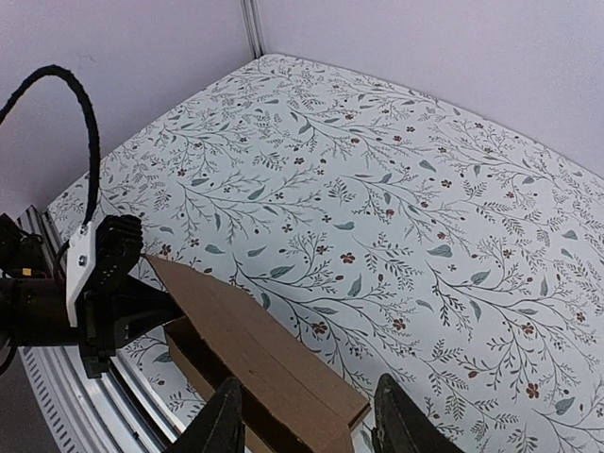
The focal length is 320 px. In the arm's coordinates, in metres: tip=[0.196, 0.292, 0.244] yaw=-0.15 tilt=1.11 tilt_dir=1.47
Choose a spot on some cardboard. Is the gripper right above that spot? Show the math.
Cardboard: at (300, 408)
Spot straight below the gripper: (334, 425)
Gap right in the picture ≈ -0.014 m
Gap up in the picture ≈ 0.005 m
Picture right, in the arm's axes = (cos(yaw), sin(yaw)) = (cos(-0.15), sin(-0.15)) = (0.989, -0.149)
Picture up, in the arm's axes = (-sin(yaw), cos(yaw)) = (0.149, 0.989)
Move = gap right × picture right + gap up × picture up = -0.014 × (0.989, -0.149) + 0.005 × (0.149, 0.989) = (-0.013, 0.007) m
Goal = tip + move = (0.196, 0.292) + (-0.013, 0.007) = (0.183, 0.299) m
Distance to move = √((-0.013)² + 0.007²) = 0.015 m
Lined up (within 0.02 m)? 0.015 < 0.02, so yes
